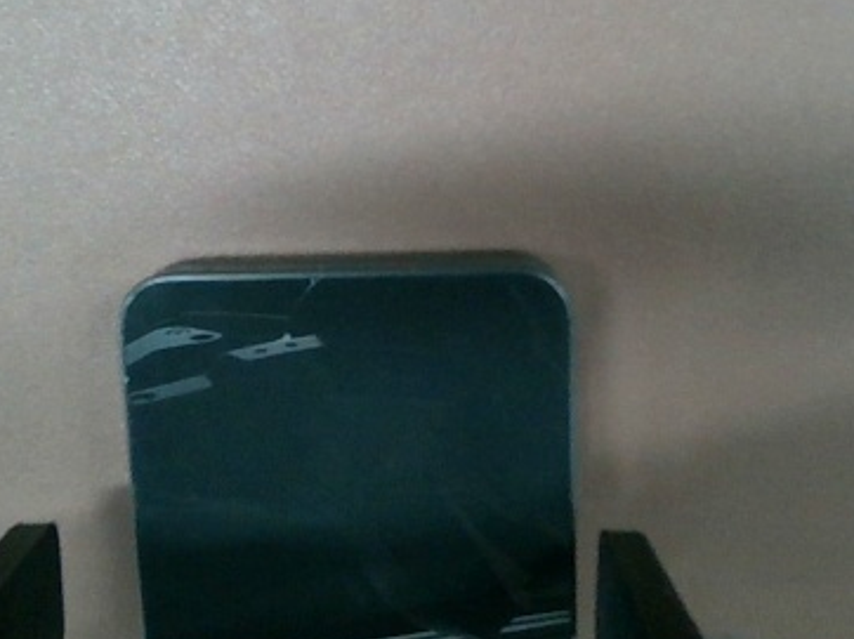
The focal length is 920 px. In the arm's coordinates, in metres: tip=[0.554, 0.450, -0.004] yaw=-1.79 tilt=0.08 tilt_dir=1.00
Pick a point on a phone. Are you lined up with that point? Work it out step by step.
Phone: pixel (347, 501)
Spot straight below the gripper: (337, 552)
Offset right in the image ≈ 0.004 m
Offset up in the image ≈ 0.016 m
Image right, in the arm's axes = (cos(yaw), sin(yaw)) = (cos(-1.79), sin(-1.79)) = (-0.217, -0.976)
Image up, in the arm's axes = (-sin(yaw), cos(yaw)) = (0.976, -0.217)
Move = offset right * image right + offset up * image up = 0.004 * (-0.217, -0.976) + 0.016 * (0.976, -0.217) = (0.015, -0.007) m
New position = tip + move = (0.554, 0.450) + (0.015, -0.007) = (0.569, 0.443) m
Distance to move = sqrt(0.015^2 + (-0.007)^2) = 0.017 m
Lined up (within 0.02 m)? 0.017 < 0.02, so yes
